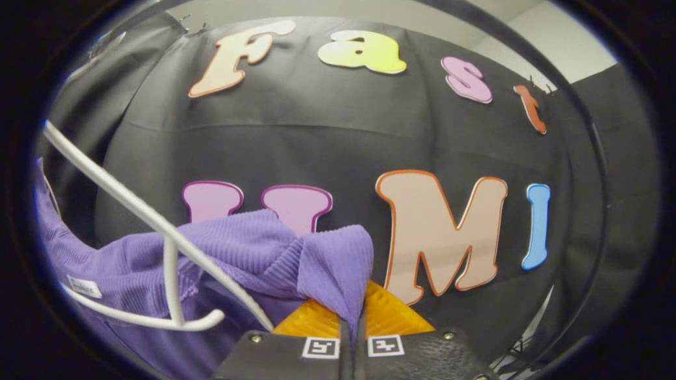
Input: Given point (309, 335) and point (519, 173), return the one closer to the camera.
Output: Point (309, 335).
Input: Given point (289, 342) and point (405, 203), return the one closer to the camera.
Output: Point (289, 342).
Input: Given point (449, 63) and point (504, 268), return the one closer to the camera.
Output: Point (504, 268).
